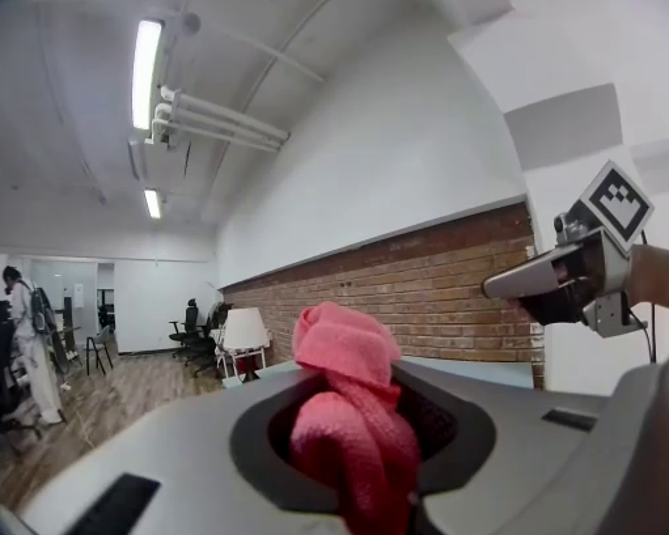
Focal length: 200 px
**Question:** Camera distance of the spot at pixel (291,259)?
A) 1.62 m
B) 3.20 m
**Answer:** A

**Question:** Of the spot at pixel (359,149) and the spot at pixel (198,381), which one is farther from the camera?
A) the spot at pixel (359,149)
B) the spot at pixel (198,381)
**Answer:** B

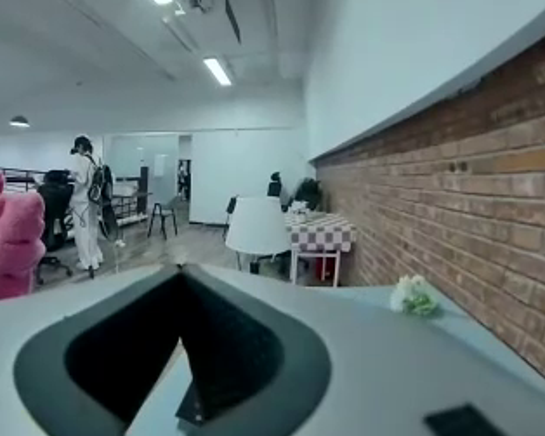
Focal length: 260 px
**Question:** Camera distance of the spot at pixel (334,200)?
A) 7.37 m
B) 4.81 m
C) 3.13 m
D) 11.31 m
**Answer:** C

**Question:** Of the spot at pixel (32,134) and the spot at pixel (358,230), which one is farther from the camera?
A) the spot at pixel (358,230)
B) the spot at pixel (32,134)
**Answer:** B

